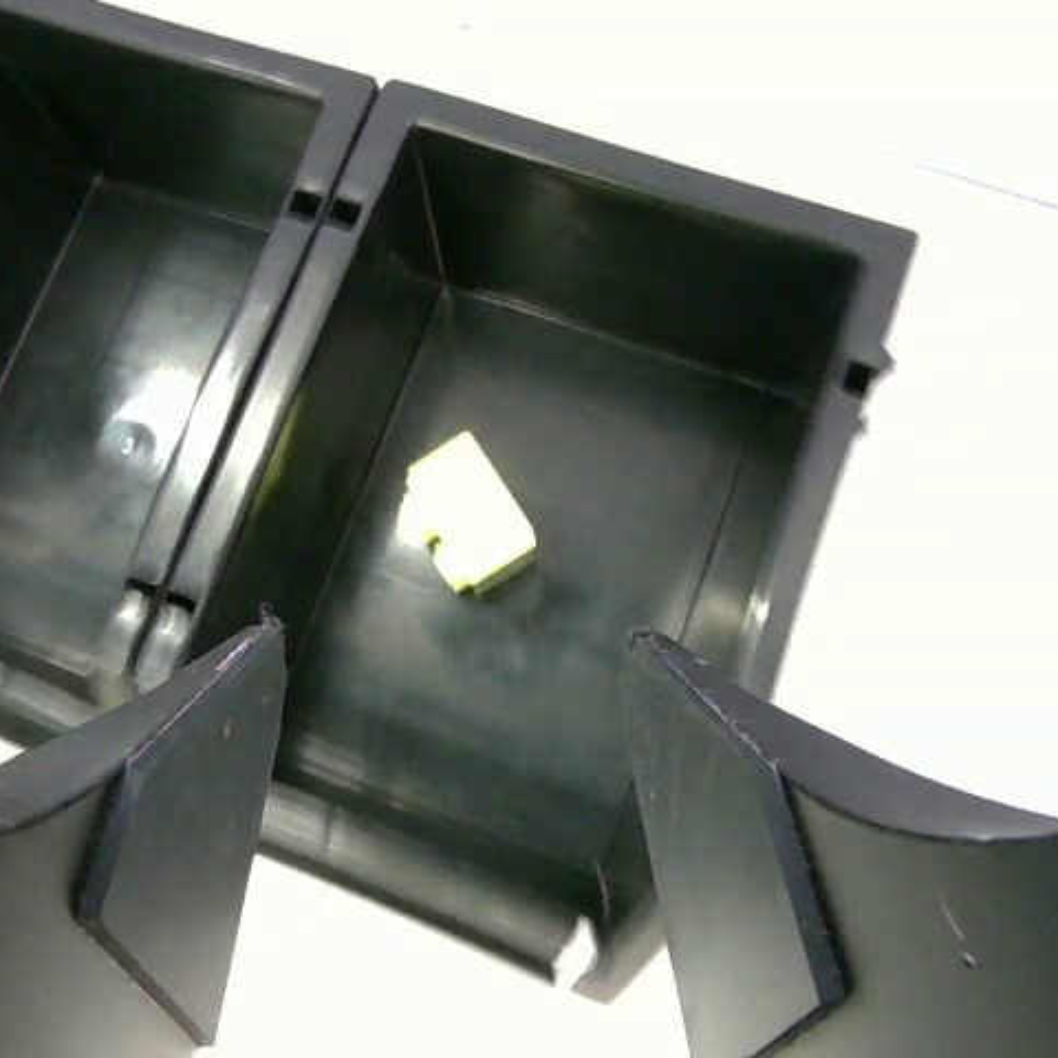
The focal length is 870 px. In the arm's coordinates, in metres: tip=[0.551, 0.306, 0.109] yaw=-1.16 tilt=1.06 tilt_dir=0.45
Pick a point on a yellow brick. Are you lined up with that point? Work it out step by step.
Yellow brick: pixel (468, 516)
Spot straight below the gripper: (478, 669)
Offset right in the image ≈ -0.001 m
Offset up in the image ≈ 0.036 m
Image right, in the arm's axes = (cos(yaw), sin(yaw)) = (cos(-1.16), sin(-1.16)) = (0.399, -0.917)
Image up, in the arm's axes = (-sin(yaw), cos(yaw)) = (0.917, 0.399)
Move = offset right · image right + offset up · image up = -0.001 · (0.399, -0.917) + 0.036 · (0.917, 0.399) = (0.033, 0.015) m
Goal = tip + move = (0.551, 0.306) + (0.033, 0.015) = (0.584, 0.321) m
Distance to move = √(0.033² + 0.015²) = 0.036 m
Lined up (within 0.02 m)? 0.036 ≥ 0.02, so no
